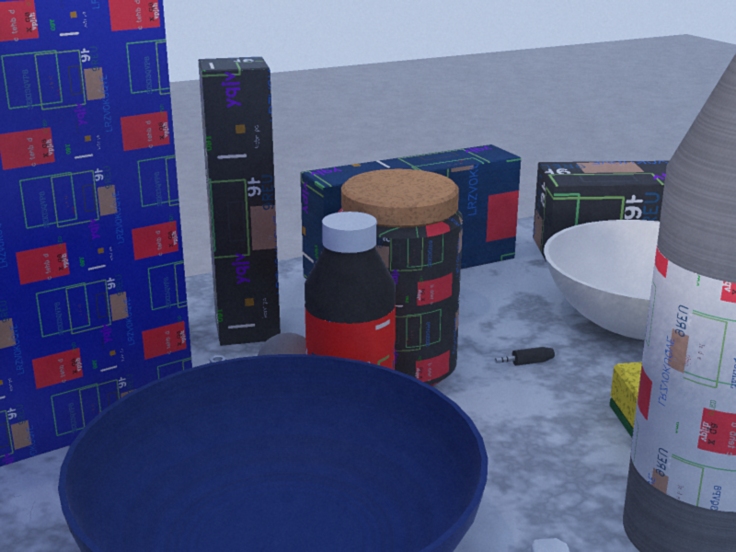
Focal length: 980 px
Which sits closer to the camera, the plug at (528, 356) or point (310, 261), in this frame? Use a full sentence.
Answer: Weighing the plug at (528, 356) against point (310, 261) for camera distance, the nearer is the plug at (528, 356).
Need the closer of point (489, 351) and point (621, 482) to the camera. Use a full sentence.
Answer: In the depth comparison of point (489, 351) and point (621, 482), the closer one is point (621, 482).
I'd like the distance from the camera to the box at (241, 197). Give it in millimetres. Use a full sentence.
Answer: The camera sees the box at (241, 197) at a depth of 635 mm.
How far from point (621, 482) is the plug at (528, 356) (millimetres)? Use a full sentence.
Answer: The distance of the plug at (528, 356) from point (621, 482) is about 134 mm.
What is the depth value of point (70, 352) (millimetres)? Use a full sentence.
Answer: The range from the camera to point (70, 352) is 540 mm.
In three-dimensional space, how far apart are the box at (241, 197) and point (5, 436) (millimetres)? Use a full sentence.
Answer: Point (5, 436) lies at a distance from the box at (241, 197) of about 207 mm.
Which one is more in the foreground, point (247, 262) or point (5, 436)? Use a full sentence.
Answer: In the depth comparison of point (247, 262) and point (5, 436), the closer one is point (5, 436).
